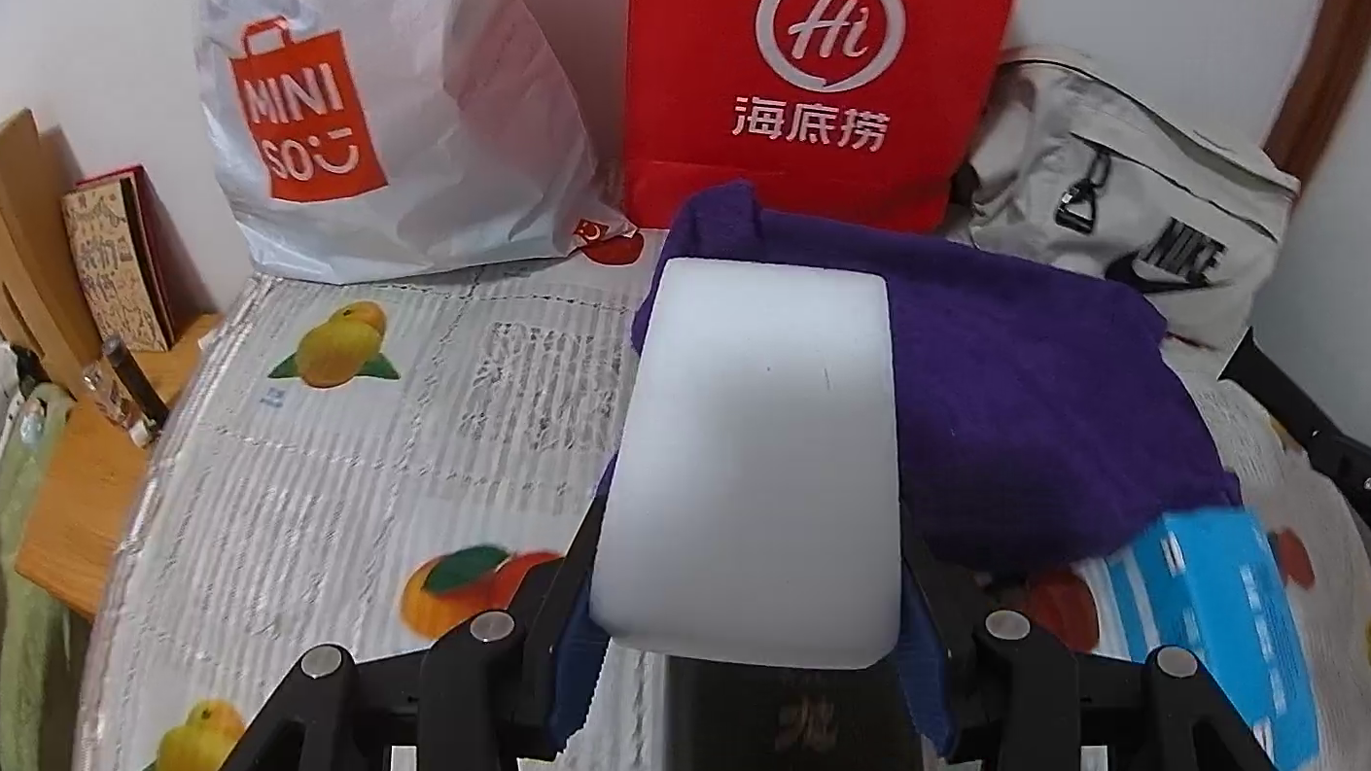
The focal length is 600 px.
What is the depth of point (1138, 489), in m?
0.30
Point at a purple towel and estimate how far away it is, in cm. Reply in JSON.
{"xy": [1046, 428], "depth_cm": 32.5}
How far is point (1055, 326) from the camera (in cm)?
38.7
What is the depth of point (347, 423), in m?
0.26
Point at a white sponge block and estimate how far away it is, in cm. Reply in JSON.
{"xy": [749, 528], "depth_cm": 9.4}
